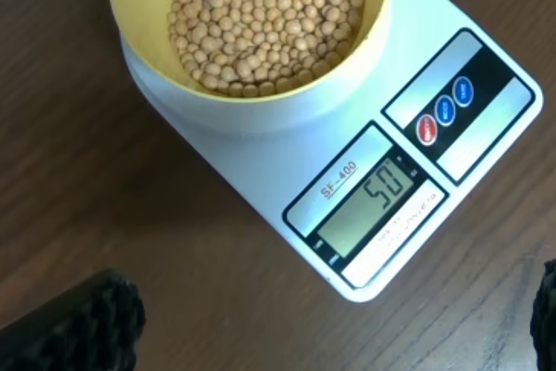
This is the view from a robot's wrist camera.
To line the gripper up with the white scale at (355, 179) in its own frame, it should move 0.008 meters right and 0.063 meters down.
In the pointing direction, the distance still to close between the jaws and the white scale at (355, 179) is 0.144 meters.
